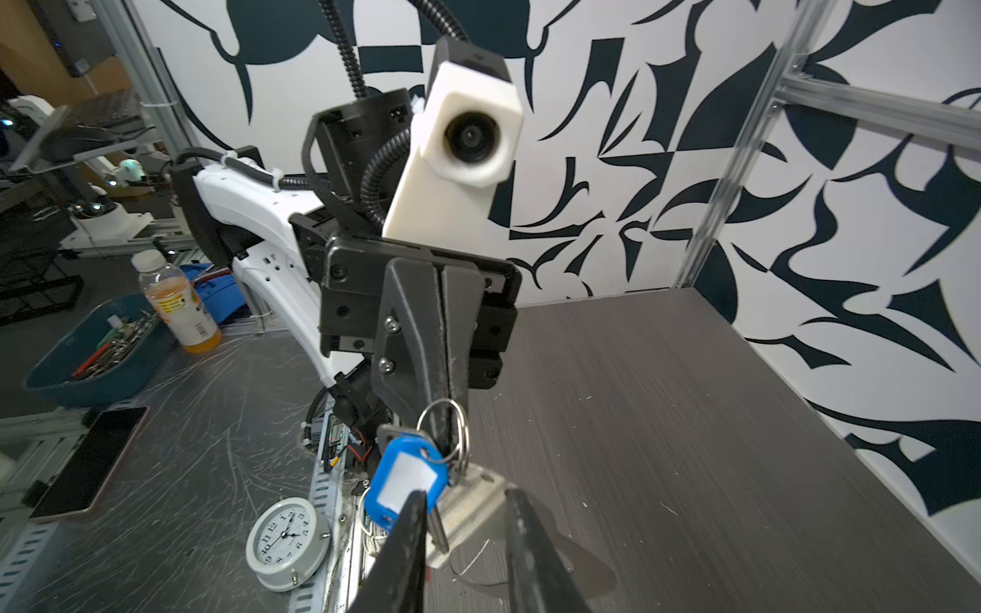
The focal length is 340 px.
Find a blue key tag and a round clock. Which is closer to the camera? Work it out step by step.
Blue key tag: pixel (410, 469), depth: about 10.2 cm
Round clock: pixel (287, 543), depth: about 41.3 cm
Compare the depths: 10.2 < 41.3
Closer: blue key tag
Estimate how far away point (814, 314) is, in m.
0.610
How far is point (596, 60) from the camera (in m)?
0.572
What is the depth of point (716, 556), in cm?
44.1
